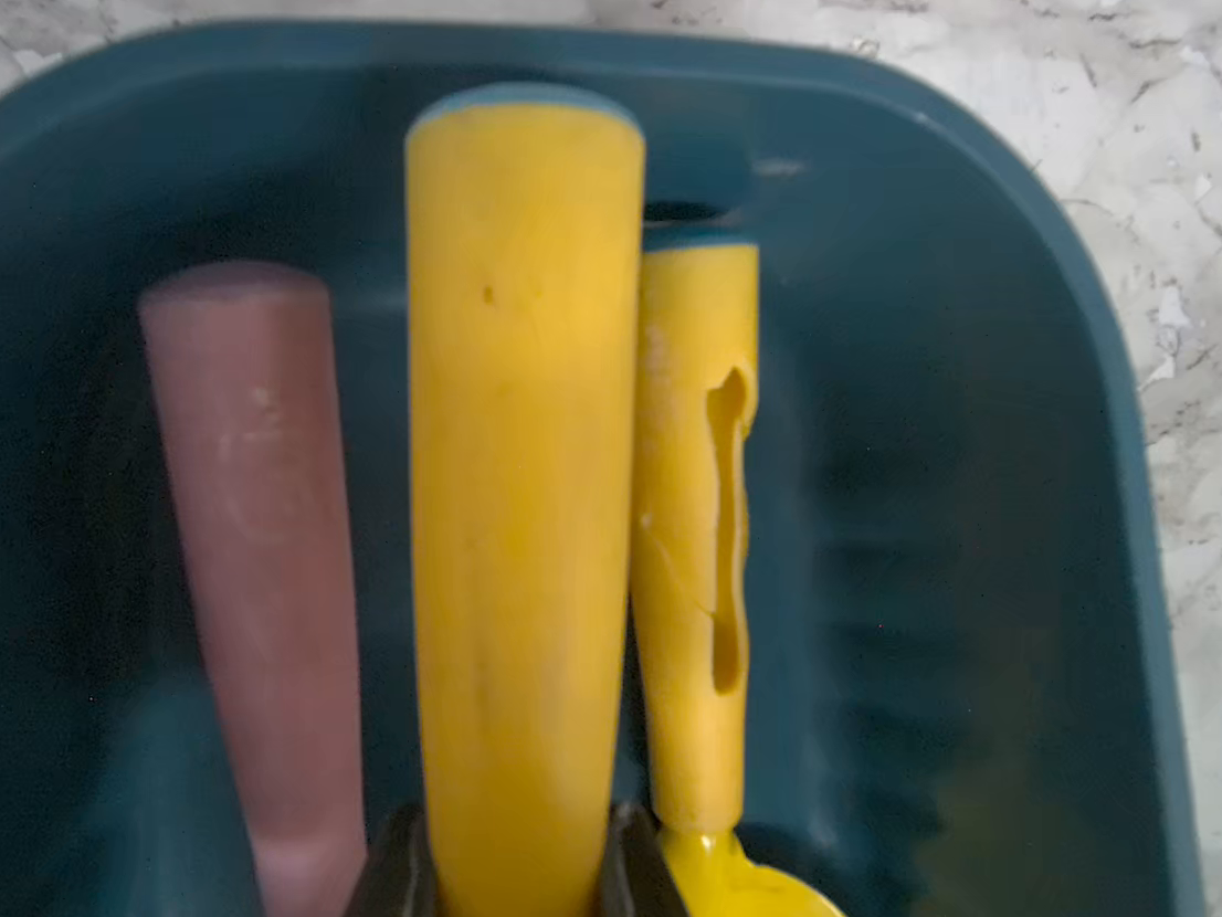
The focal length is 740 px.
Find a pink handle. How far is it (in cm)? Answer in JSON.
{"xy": [241, 320], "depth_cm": 10.8}
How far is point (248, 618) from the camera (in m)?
0.113
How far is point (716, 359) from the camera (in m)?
0.129
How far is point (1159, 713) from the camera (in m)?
0.102
